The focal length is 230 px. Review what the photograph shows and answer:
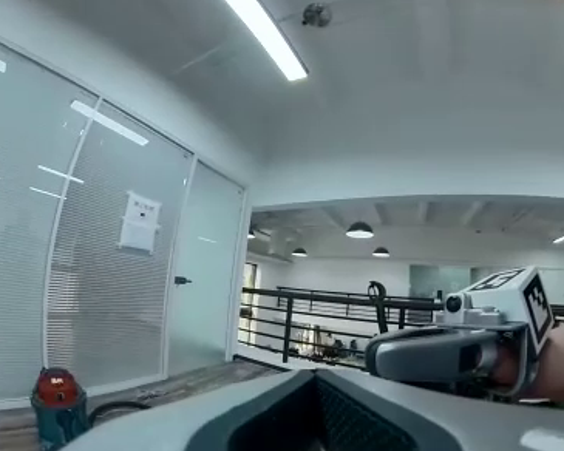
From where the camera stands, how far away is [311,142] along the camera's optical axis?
3.124 metres

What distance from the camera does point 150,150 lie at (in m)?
2.083

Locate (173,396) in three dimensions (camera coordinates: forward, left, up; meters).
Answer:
(1.637, 0.991, -1.450)

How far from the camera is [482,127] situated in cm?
200.1

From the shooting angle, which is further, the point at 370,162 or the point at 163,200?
the point at 370,162

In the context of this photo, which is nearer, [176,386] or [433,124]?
[176,386]

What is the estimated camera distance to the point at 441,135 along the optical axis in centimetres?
223.6

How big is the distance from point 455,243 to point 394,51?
13.553 ft

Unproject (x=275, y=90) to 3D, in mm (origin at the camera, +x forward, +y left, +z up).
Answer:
(2941, 107, 1794)

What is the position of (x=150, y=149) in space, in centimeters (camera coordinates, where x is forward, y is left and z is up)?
(208.5, 124.4, 74.5)

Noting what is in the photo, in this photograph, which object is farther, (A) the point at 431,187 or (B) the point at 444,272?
(B) the point at 444,272

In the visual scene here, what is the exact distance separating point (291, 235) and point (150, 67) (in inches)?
165.50

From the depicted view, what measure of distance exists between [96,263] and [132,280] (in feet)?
1.145

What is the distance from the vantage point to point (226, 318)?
2.827 metres

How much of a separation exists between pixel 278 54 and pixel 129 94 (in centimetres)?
136.3

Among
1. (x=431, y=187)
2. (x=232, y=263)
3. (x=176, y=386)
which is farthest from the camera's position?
(x=232, y=263)

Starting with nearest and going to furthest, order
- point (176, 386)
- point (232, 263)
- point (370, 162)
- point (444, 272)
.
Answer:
point (176, 386) → point (370, 162) → point (232, 263) → point (444, 272)

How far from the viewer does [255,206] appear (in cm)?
327.5

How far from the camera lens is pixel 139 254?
1945 millimetres

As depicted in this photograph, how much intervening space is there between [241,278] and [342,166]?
1950mm

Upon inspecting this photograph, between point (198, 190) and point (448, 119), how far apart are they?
2972 mm

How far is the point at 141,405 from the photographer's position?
4.539ft

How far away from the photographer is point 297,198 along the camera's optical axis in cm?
294.8
